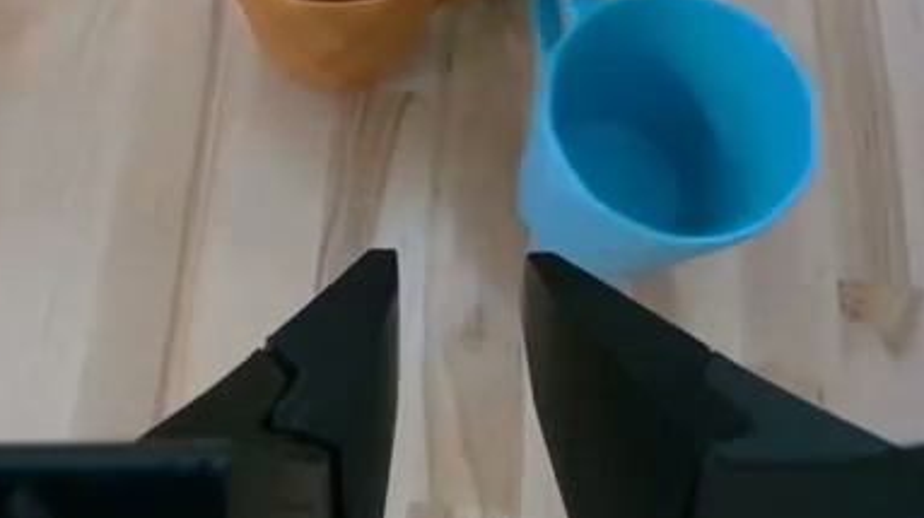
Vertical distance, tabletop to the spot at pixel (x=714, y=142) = 0.049 m
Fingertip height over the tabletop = 0.212 m
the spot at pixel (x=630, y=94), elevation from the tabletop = 0.038 m
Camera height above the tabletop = 0.322 m
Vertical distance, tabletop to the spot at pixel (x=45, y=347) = 0.000 m
